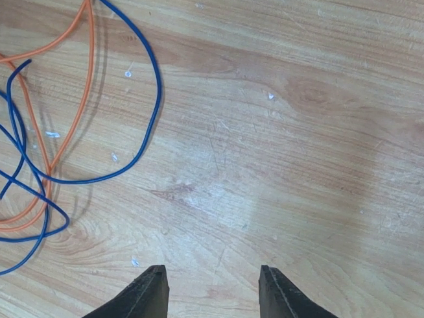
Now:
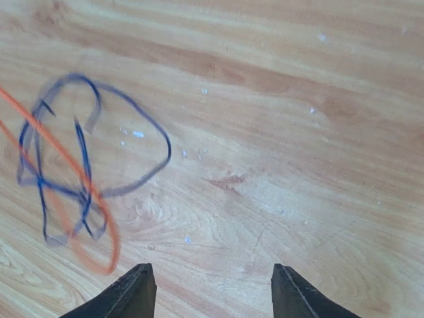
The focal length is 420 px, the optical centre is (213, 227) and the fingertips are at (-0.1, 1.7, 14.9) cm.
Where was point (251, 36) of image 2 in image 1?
out of view
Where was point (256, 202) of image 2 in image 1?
[212, 215]
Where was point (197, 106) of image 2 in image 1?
[122, 95]
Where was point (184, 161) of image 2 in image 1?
[116, 168]
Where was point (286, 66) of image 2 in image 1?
[231, 36]
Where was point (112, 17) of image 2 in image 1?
out of view
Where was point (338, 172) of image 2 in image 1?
[310, 176]
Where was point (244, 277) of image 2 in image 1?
[208, 302]
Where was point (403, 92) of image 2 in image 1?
[387, 68]
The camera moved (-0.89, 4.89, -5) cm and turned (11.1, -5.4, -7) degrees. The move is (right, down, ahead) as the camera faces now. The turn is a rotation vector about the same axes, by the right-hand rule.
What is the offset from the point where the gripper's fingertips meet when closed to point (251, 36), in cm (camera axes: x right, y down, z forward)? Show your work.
Match in image 1: out of view, so can't triangulate
Depth by eye ≈ 24.7 cm
Right of the camera ≈ 2.3 cm
Down from the camera ≈ -11.4 cm
From the fingertips = (right, down, depth) − fingertips = (2.3, -11.4, 24.7) − (-0.1, 1.7, 14.9) = (2.4, -13.1, 9.8) cm
Is that point where the fingertips would close? no
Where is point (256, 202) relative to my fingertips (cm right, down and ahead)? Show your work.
Match in image 1: (212, 215)
Lens distortion: small
Without the rotation = (212, 215) rotated by (-11.1, 5.4, 7) degrees = (248, 299)
Disparity in y = 299 − 202 = 97 px
Pixels from centre = 299 − 227 = 72 px
Depth = (focal length × move down − pixels from centre × move ahead) ÷ disparity = (420 × 4.89 − 72 × (-5)) ÷ 97 = (2053.8 − (-360)) ÷ 97 = 2413.8 ÷ 97 = 24.9 cm
Right of the camera = (x − centre x) × depth ÷ focal length = (256 − 213) × 24.9 ÷ 420 = 2.5 cm
Down from the camera = (y − centre y) × depth ÷ focal length = (202 − 227) × 24.9 ÷ 420 = -1.5 cm
From the fingertips = (right, down, depth) − fingertips = (2.5, -1.5, 24.9) − (-0.1, 1.7, 14.9) = (2.6, -3.2, 10.0) cm
Is that point where the fingertips would close? no
